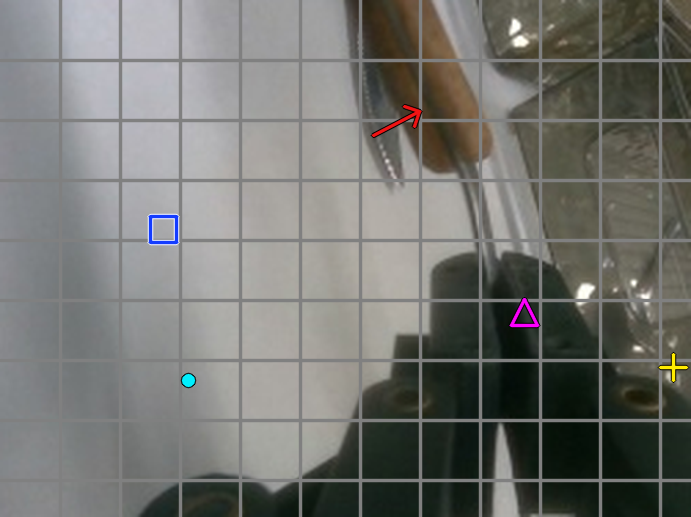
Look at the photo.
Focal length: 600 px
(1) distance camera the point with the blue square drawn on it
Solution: 0.142 m
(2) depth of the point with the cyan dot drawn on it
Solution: 0.134 m
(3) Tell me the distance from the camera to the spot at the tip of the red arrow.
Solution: 0.093 m
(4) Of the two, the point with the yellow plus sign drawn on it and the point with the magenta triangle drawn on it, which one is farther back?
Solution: the point with the yellow plus sign drawn on it
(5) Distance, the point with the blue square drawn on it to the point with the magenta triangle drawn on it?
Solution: 0.091 m
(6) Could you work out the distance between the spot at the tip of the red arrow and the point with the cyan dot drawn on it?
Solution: 0.078 m
